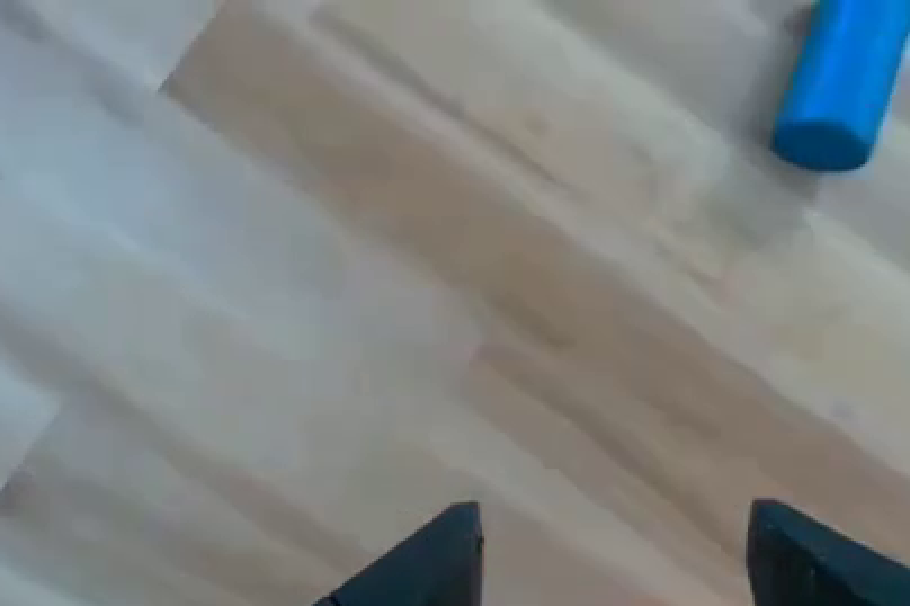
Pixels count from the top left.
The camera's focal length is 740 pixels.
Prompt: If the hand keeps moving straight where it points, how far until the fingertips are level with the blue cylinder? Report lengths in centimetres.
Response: Around 14.0 cm.

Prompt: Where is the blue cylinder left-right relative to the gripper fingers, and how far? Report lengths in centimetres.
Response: Right by 7.4 cm.

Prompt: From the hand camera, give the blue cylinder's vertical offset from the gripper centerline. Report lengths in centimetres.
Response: Up by 7.0 cm.

